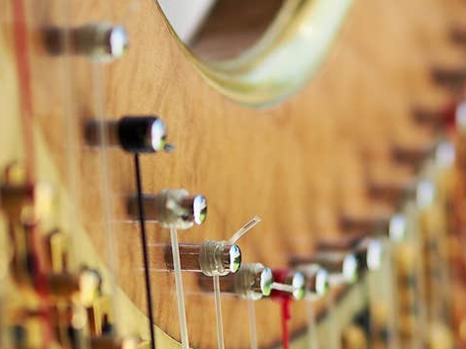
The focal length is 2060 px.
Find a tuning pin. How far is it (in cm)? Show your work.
Position in the image: (129, 133)
Opposite edges: (85, 131), (166, 136)
Span in the image = sqrt((166 - 85)^2 + (136 - 131)^2) = 81 px
Real span: about 1.8 cm
Distance = focal length * real span / span in the image = 2060 * 1.8 / 81 = 45.8 cm
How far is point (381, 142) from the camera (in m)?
0.654
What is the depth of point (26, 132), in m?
0.415
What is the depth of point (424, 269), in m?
0.690
